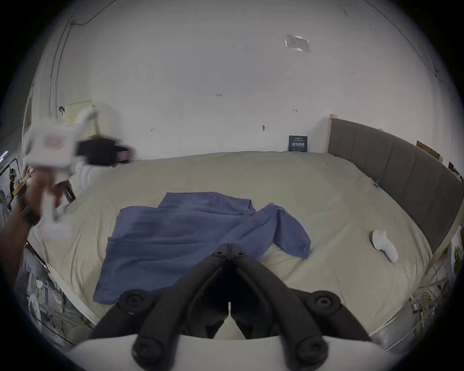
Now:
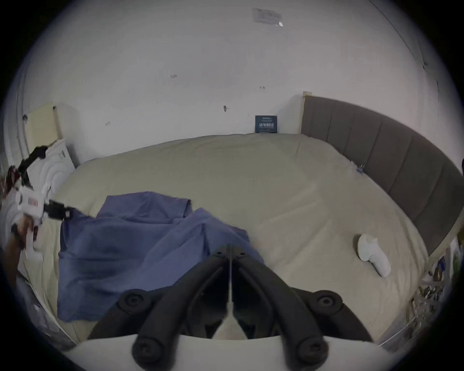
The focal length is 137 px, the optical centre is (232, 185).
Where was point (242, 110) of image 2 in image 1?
[278, 130]
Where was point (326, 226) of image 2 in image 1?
[349, 223]
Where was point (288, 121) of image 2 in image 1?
[317, 142]
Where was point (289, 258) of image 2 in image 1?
[325, 241]
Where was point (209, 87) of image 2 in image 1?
[250, 107]
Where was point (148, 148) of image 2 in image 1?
[193, 157]
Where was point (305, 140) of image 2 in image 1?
[332, 158]
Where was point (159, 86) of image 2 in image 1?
[205, 102]
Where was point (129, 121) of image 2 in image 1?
[174, 130]
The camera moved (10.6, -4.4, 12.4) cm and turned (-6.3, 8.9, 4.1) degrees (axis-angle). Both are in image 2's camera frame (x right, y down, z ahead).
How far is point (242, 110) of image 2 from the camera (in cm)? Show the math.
Match in image 1: (278, 130)
Lens distortion: too large to triangulate
Depth by eye: about 90.1 cm
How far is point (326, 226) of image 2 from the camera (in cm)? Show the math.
Match in image 1: (349, 223)
Lens distortion: too large to triangulate
Depth by eye: about 28.3 cm
